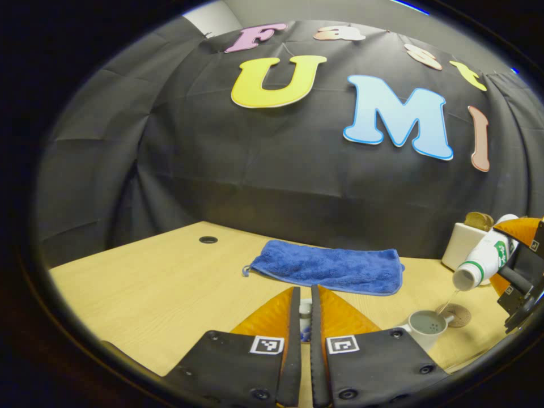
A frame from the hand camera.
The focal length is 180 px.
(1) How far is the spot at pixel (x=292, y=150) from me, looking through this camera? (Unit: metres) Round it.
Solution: 0.63 meters from the camera.
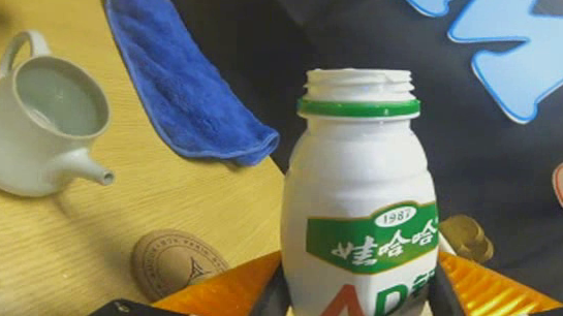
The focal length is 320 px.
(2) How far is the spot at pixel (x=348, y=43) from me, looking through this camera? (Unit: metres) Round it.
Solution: 0.45 meters from the camera.
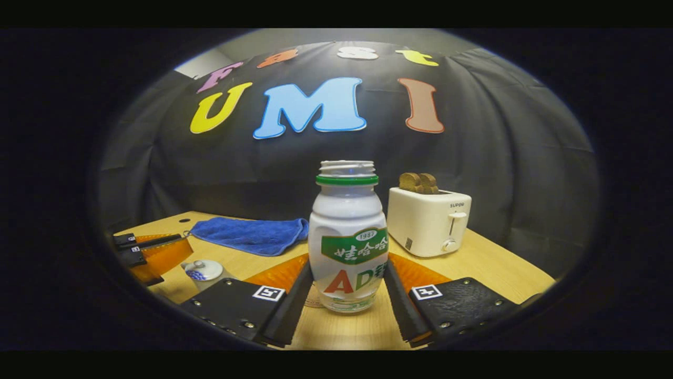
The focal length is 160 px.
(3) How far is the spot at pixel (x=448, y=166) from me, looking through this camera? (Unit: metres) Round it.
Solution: 0.42 meters from the camera.
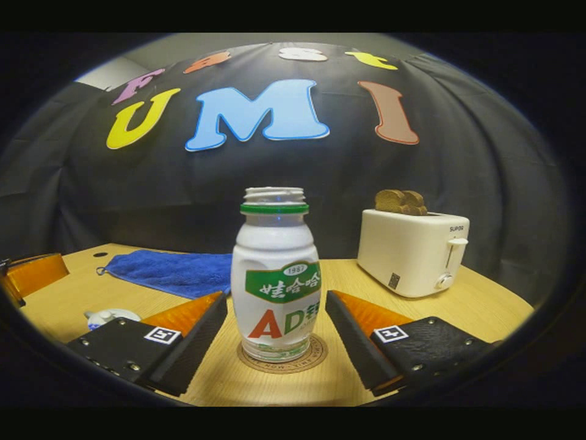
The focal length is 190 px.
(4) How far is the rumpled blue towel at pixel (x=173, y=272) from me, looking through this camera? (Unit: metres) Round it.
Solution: 0.28 meters from the camera.
